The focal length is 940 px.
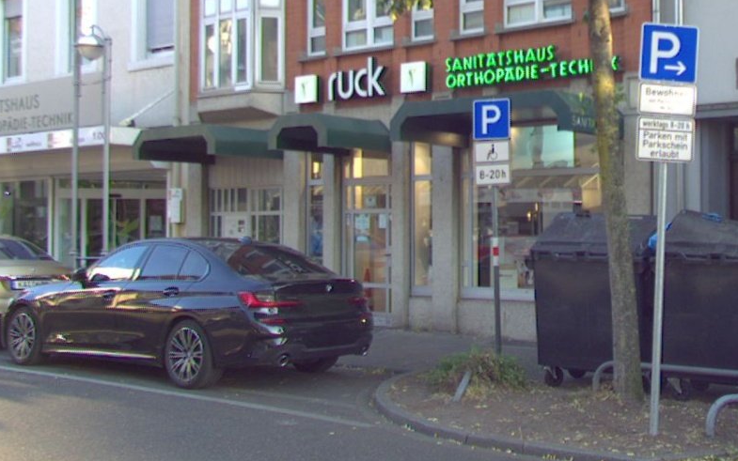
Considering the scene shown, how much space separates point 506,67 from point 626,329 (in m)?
5.52

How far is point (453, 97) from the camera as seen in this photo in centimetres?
1282

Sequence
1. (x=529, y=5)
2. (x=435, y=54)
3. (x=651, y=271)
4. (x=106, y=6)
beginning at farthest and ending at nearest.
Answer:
1. (x=106, y=6)
2. (x=435, y=54)
3. (x=529, y=5)
4. (x=651, y=271)

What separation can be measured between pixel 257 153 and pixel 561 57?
17.1 feet

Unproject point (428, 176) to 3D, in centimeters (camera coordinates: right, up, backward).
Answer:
(89, 78, -1380)

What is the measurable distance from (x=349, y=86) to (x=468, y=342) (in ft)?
13.8

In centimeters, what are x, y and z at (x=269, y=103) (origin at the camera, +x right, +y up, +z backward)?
(-151, 193, -1507)

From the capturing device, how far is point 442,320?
42.4 ft

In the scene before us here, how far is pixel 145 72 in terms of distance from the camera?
17660mm

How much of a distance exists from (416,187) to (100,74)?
7.92m

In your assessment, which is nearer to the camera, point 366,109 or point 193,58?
point 366,109

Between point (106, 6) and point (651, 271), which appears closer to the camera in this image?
point (651, 271)

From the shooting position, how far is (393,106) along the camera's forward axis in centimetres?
1353

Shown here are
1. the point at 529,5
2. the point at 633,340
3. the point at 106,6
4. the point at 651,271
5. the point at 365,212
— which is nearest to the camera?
the point at 633,340

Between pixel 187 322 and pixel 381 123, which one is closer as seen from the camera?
pixel 187 322

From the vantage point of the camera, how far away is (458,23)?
42.2 ft

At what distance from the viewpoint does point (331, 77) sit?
14273 millimetres

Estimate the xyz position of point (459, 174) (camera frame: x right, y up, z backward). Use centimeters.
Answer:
(126, 75, -1288)

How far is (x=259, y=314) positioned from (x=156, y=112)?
372 inches

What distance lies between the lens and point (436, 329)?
13017 millimetres

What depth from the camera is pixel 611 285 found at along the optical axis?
7.09 metres

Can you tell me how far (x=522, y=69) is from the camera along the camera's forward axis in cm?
1189

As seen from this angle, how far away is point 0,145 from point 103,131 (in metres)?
3.16
